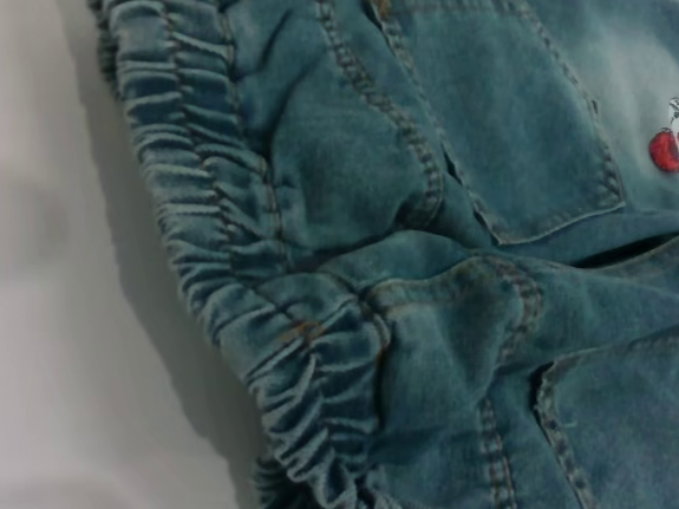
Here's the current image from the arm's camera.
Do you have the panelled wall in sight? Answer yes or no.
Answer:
no
In three-dimensional space, how far apart are the spot at pixel (37,321) and the spot at pixel (130,71) (cm)? No need to be exact.
Answer:
Close to 8 centimeters.
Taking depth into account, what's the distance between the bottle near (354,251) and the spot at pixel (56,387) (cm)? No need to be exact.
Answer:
There isn't a bottle in this view.
Give me the range from the camera to the gathered waistband near (197,234). Answer in cm. No need to be exact.
Answer:
I'd estimate 20 centimeters.
What's the z-distance of the spot at pixel (102,53) from the camera (cm)? No need to be exact.
Answer:
Estimated at 22 centimeters.
